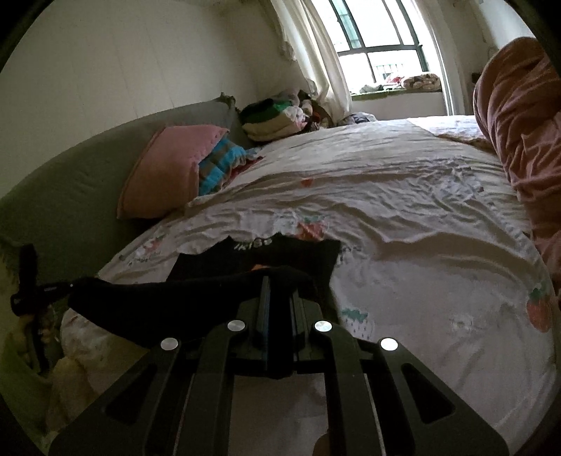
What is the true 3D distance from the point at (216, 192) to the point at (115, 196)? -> ~52.8 cm
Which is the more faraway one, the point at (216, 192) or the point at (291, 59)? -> the point at (291, 59)
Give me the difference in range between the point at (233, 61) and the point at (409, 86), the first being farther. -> ~28.4 cm
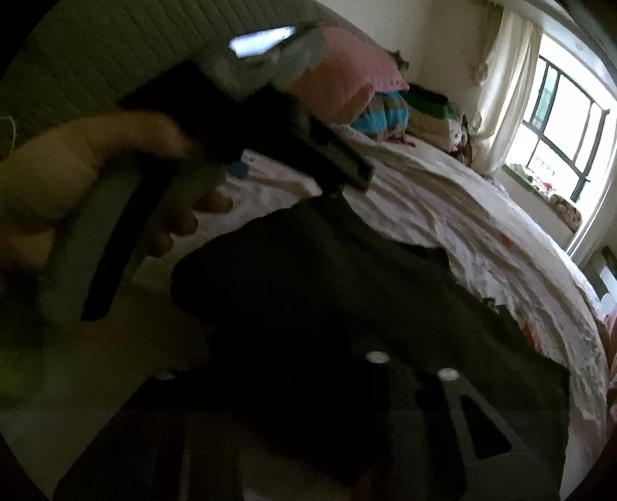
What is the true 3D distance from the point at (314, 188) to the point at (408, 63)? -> ~177.4 cm
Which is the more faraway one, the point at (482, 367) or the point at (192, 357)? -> the point at (482, 367)
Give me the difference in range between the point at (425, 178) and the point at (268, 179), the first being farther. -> ~17.0 cm
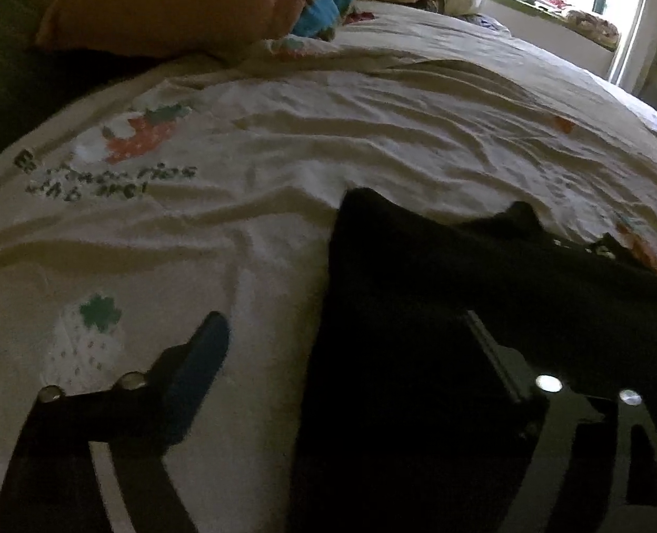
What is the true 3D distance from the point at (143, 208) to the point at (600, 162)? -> ~58.0 cm
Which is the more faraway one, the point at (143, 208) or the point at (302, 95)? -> the point at (302, 95)
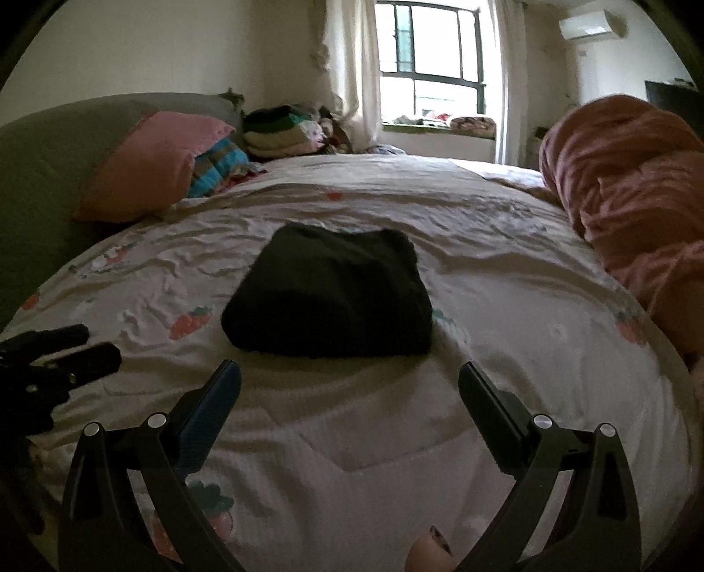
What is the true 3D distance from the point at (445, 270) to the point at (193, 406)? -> ~35.9 cm
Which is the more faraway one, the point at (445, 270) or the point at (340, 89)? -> the point at (340, 89)
